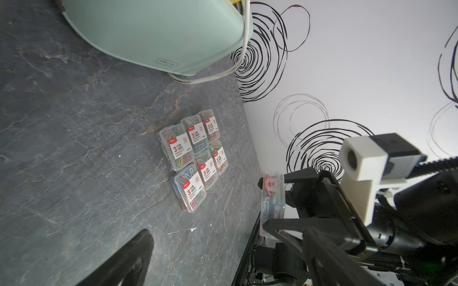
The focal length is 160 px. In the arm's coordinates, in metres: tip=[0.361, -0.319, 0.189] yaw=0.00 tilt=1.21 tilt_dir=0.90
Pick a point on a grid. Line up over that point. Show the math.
Grid: pixel (195, 156)
Where the gripper would land: (94, 222)
Gap right in the image ~ 0.135 m
Gap up in the image ~ 0.104 m
Image right, in the arm's axes = (cos(yaw), sin(yaw)) = (cos(0.00), sin(0.00)) = (1.000, 0.000)
Image up, in the arm's axes = (-sin(yaw), cos(yaw)) = (0.000, 1.000)
Move = gap right * image right + gap up * image up = 0.135 * (1.000, 0.000) + 0.104 * (0.000, 1.000) = (0.135, 0.104) m
Goal = tip + move = (0.361, -0.319) + (0.135, 0.104) = (0.496, -0.215) m
Distance to move = sqrt(0.135**2 + 0.104**2) = 0.170 m
Lined up before moving (within 0.02 m)? 0.170 >= 0.02, so no
